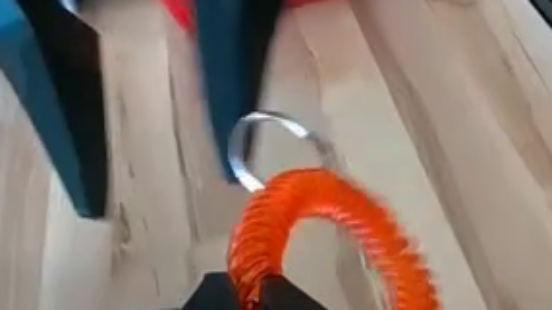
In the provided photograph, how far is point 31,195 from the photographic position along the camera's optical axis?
394 millimetres

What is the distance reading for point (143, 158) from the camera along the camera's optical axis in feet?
1.284

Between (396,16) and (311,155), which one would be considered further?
(396,16)

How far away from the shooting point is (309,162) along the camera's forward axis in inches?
14.01

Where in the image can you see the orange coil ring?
(338, 247)

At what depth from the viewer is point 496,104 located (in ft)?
1.163

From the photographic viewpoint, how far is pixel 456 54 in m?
0.387

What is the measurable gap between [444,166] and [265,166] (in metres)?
0.096

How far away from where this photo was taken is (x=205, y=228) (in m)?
0.342

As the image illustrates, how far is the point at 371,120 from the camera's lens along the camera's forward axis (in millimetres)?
367

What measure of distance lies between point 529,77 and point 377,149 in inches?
3.54

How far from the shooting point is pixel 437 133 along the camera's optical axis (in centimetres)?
35.0

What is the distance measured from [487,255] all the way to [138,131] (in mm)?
228

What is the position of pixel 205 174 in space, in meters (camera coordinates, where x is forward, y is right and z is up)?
(0.370, -0.042, -0.012)

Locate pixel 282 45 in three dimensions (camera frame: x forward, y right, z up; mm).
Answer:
(435, 3, 74)

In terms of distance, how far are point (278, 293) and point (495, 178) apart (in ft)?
0.821

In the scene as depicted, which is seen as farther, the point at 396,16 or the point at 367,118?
the point at 396,16

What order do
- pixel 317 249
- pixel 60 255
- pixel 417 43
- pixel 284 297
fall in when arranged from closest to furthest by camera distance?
pixel 284 297 → pixel 317 249 → pixel 60 255 → pixel 417 43
